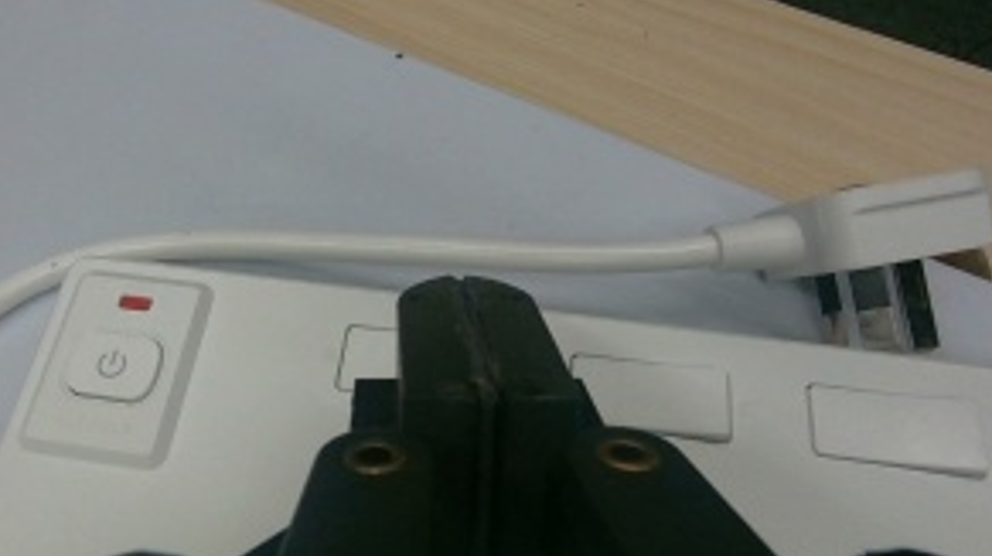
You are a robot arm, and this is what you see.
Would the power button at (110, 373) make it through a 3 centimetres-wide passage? Yes.
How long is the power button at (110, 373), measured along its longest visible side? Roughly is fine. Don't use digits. Two centimetres.
